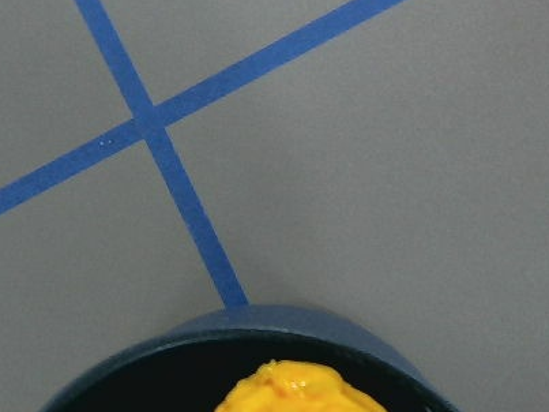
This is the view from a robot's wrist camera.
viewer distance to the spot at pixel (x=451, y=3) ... 0.262 meters
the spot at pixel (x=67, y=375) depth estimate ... 0.270 meters
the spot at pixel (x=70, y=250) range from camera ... 0.271 meters
